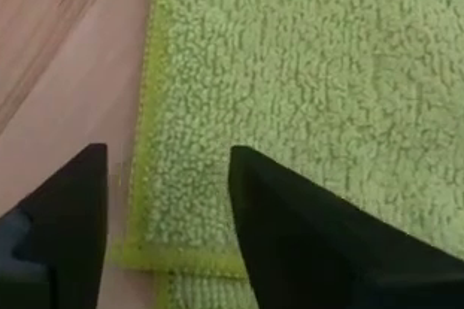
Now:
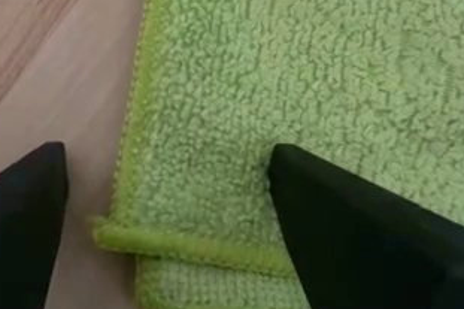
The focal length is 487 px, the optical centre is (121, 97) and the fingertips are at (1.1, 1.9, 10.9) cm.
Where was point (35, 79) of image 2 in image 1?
[54, 81]
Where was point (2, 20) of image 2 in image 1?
[26, 24]
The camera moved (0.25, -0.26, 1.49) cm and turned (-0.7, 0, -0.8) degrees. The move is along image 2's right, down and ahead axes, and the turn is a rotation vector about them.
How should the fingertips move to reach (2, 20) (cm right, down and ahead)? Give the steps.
Same point in image 1: (26, 24)
Lens distortion: small
With the camera's turn undone = (26, 24) rotated by (0.7, 0, 0.8) degrees = (27, 17)
Shift in x = 27 - 2 = 25 px
Pixels from centre = 27 - 121 = -94 px
Depth = (focal length * move right - pixels from centre * move ahead) / shift = (487 * 0.25 - (-94) * 1.49) / 25 = (121.75 - (-140.06)) / 25 = 261.81 / 25 = 10.5 cm
Right of the camera = (x - centre x) * depth / focal length = (2 - 121) * 10.5 / 487 = -2.6 cm
Down from the camera = (y - centre y) * depth / focal length = (20 - 97) * 10.5 / 487 = -1.7 cm
Offset = (right, down, depth) - fingertips = (-2.6, -1.7, 10.5) - (1.1, 1.9, 10.9) = (-3.7, -3.6, -0.4) cm
Would the fingertips close on that exact spot? no
